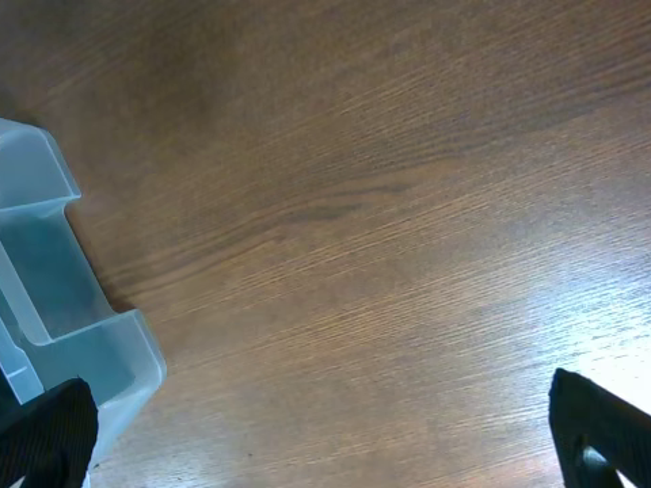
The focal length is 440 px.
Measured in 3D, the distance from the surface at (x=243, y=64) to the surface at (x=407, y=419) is 29.4 centimetres.
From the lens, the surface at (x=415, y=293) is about 32.5 centimetres away.
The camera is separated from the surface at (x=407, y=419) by 34.1 centimetres.
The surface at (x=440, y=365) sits 33.1 centimetres from the camera.
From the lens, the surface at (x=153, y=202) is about 34.4 centimetres away.
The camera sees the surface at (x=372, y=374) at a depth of 34.0 centimetres.
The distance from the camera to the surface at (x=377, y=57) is 30.2 centimetres.
